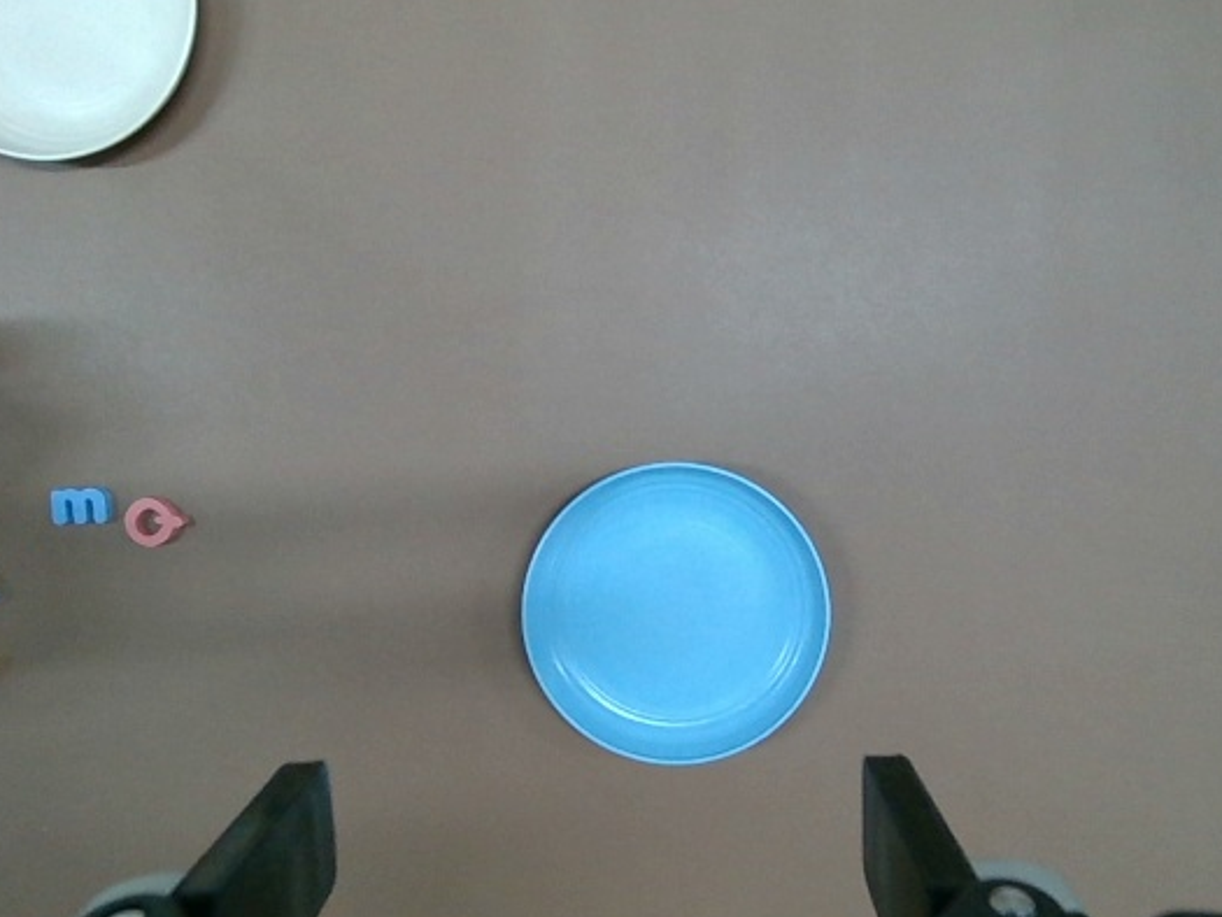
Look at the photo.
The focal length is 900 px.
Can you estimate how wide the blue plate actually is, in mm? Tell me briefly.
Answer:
Around 195 mm across.
